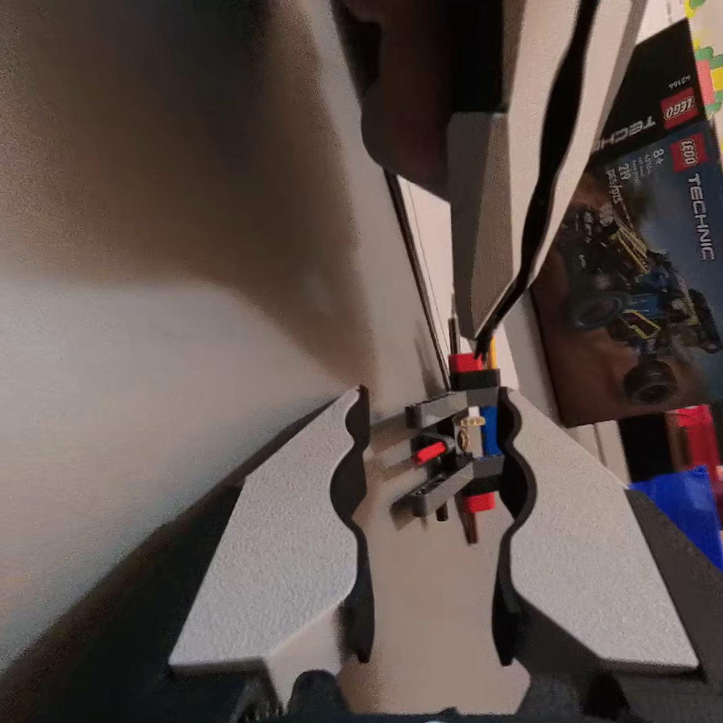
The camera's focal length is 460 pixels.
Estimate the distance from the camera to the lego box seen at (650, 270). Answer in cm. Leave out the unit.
32.4
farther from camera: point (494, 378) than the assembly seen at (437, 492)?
yes
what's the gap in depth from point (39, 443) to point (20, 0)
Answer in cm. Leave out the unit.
2.6
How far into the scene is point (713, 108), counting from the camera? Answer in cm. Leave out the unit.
40.0
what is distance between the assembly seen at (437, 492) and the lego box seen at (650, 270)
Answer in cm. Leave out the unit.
27.2
